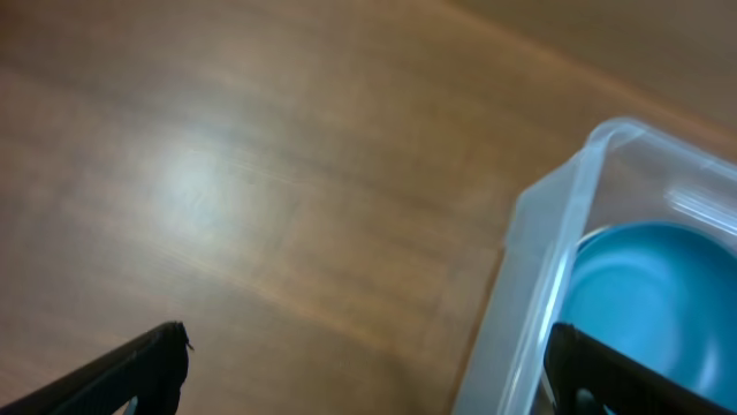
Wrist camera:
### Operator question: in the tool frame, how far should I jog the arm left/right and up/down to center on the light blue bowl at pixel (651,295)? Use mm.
Right 274 millimeters and down 162 millimeters

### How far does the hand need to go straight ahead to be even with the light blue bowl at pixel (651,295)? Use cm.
~21.6 centimeters

